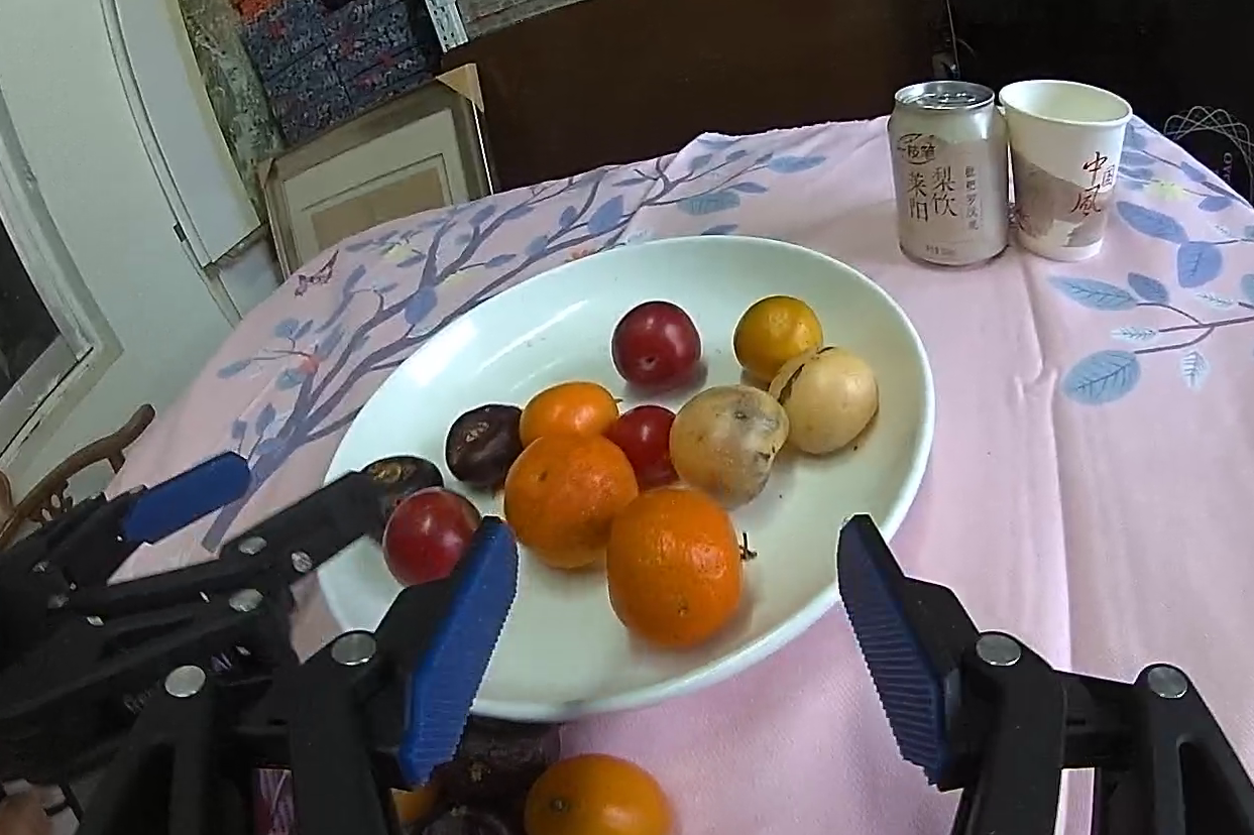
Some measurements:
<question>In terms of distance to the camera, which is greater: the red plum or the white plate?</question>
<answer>the white plate</answer>
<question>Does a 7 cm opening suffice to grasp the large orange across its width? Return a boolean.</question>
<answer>true</answer>
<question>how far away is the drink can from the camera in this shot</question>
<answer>roughly 28.1 cm</answer>
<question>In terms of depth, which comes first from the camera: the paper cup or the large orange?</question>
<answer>the large orange</answer>
